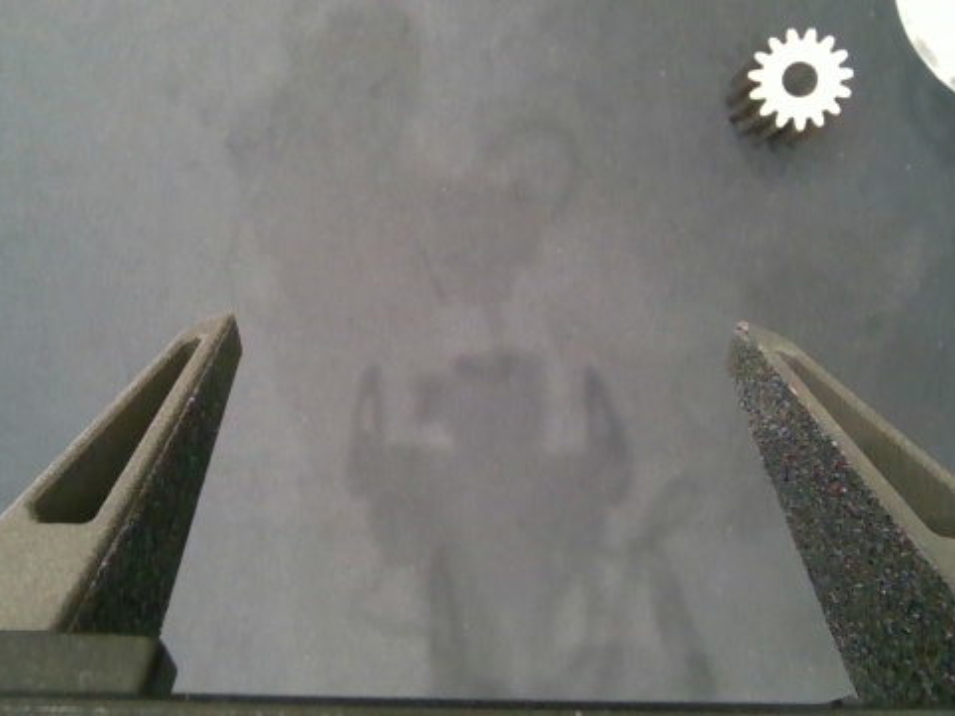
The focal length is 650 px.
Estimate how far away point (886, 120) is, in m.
0.29
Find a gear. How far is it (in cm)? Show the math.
Location: (790, 88)
Edges: (755, 56), (824, 118)
Apparent span = √((824 − 755)² + (118 − 56)²) = 93 px
True span ≈ 3.9 cm
Distance from the camera = focal length × true span / apparent span = 650 × 3.9 / 93 = 27.3 cm
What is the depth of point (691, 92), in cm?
29.7
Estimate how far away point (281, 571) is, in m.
0.32
